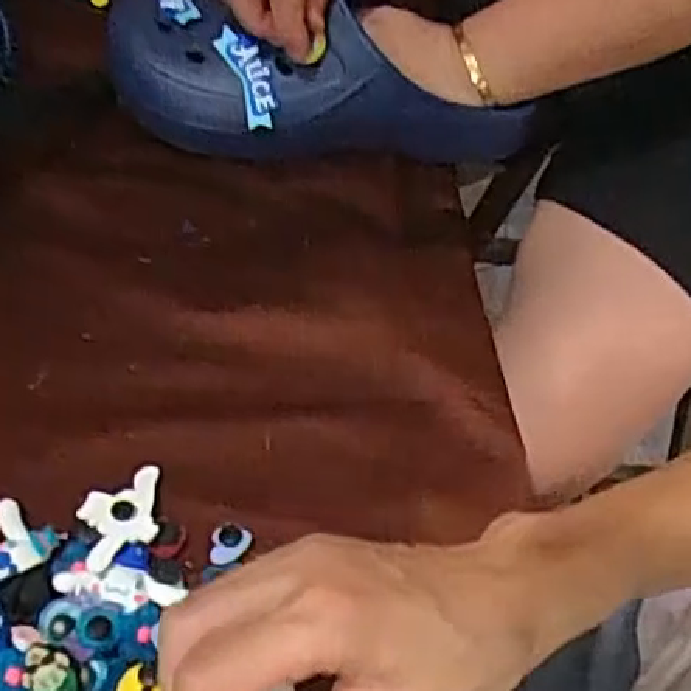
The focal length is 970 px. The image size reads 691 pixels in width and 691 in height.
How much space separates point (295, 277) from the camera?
552 mm

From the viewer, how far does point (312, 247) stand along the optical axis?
0.57 m

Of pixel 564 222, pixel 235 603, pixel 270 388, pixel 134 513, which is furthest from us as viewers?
pixel 564 222

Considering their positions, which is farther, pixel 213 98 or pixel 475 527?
pixel 213 98

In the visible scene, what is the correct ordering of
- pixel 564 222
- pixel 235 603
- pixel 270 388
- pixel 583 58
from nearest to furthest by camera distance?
pixel 235 603
pixel 270 388
pixel 583 58
pixel 564 222

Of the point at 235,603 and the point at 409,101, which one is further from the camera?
the point at 409,101

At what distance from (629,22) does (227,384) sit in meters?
0.30

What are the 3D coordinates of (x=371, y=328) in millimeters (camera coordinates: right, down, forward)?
(14, -9, 529)

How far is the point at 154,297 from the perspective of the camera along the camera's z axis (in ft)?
1.79

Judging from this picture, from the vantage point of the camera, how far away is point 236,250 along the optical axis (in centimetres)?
56.7

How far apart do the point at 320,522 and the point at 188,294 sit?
160mm

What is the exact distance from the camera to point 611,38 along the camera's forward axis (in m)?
0.56

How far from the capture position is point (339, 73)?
592 mm

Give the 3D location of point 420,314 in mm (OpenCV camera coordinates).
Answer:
(41, -17, 537)

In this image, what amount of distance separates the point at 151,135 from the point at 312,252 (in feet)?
0.46

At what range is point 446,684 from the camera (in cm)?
29.7

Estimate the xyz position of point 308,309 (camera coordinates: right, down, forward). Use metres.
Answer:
(-0.021, -0.020, 0.537)

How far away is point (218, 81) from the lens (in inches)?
23.46

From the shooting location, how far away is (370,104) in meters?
0.60

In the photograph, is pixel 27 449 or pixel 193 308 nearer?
pixel 27 449

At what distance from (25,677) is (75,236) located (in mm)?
267

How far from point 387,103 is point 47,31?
0.838 ft

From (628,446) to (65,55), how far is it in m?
0.47
